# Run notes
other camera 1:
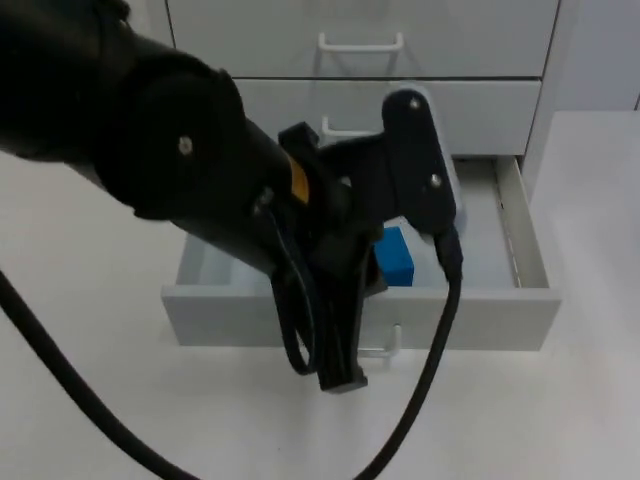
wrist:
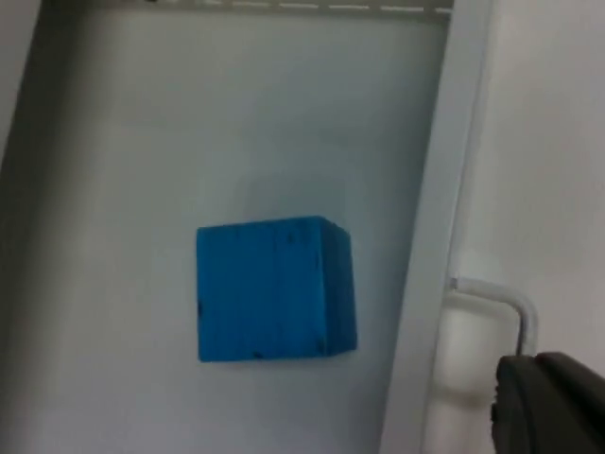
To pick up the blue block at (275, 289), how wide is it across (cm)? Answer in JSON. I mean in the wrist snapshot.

{"estimate_cm": 6.8}

